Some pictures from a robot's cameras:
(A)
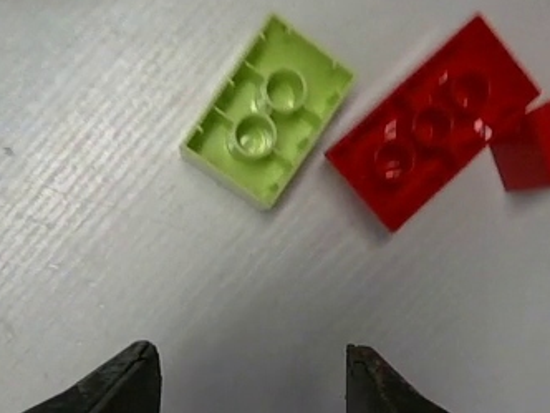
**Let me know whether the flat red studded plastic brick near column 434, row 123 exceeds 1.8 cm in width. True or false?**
true

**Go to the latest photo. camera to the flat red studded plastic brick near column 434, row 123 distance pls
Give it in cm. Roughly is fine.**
roughly 20 cm

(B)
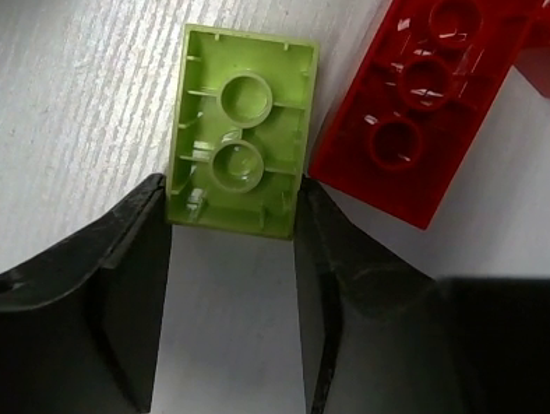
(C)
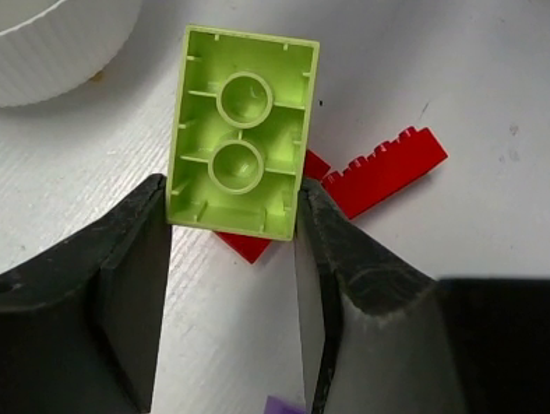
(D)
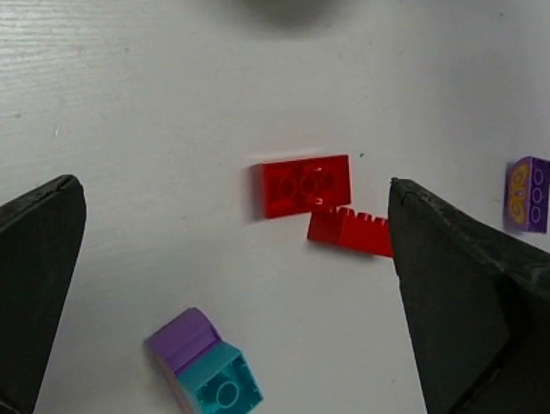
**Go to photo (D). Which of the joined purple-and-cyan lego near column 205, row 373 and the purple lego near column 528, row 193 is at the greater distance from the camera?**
the purple lego

